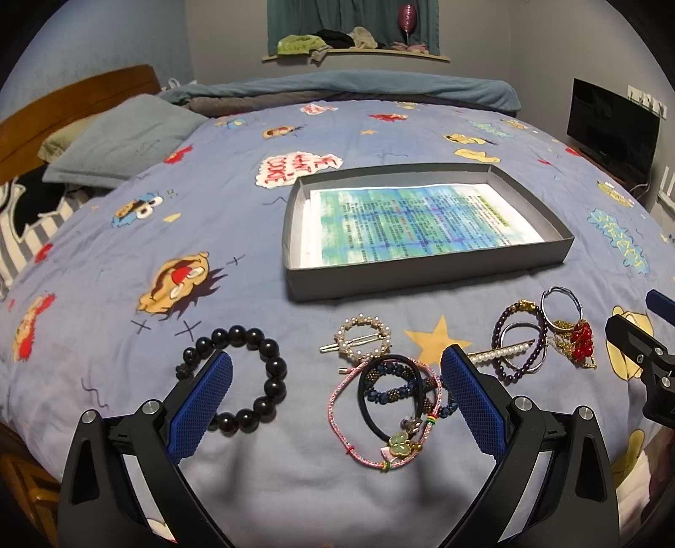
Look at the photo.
The distance from the printed paper at (422, 223) to the spot at pixel (401, 458) is 23.6 cm.
Relative to the camera, the spot at pixel (478, 304) is deeper than the spot at pixel (401, 458) by 6.7 cm.
Looking through the camera, the printed paper at (422, 223) is about 27.9 cm away.
The grey tray at (422, 280) has a depth from the camera of 20.3 cm.
